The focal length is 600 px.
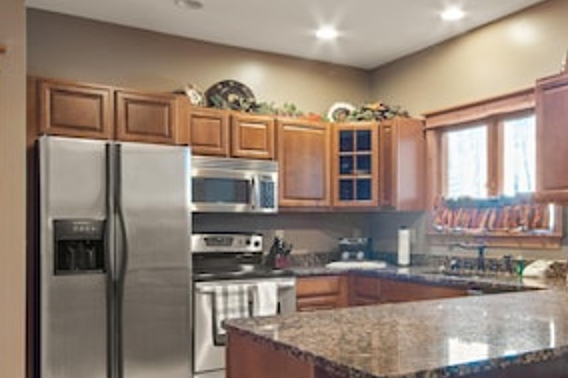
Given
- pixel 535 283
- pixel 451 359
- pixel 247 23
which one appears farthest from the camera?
pixel 247 23

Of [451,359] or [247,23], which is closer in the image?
[451,359]

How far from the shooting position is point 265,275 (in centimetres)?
457

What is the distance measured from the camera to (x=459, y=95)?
4839 millimetres

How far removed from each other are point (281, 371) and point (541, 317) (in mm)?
979

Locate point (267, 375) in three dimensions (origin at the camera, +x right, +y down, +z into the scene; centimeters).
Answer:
(-4, 55, 178)

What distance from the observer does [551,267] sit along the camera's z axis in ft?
12.2

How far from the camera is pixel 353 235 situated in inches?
225

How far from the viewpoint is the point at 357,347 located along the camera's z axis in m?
1.57

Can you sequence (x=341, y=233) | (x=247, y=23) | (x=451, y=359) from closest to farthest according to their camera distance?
(x=451, y=359)
(x=247, y=23)
(x=341, y=233)

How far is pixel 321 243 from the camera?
5563mm

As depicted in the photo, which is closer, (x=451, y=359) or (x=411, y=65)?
(x=451, y=359)

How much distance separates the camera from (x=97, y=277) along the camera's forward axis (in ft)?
12.6

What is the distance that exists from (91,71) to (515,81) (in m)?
3.19

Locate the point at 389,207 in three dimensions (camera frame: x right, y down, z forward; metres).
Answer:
(0.91, 0.16, 5.04)

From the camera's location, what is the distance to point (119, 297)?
3893mm

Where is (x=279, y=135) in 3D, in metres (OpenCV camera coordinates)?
(-0.01, -0.44, 5.02)

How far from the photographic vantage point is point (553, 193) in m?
3.42

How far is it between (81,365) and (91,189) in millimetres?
1065

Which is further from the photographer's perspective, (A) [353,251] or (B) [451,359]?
(A) [353,251]

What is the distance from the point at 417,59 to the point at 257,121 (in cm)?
160

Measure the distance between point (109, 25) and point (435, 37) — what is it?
2.58 metres

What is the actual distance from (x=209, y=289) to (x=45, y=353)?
1.07 metres
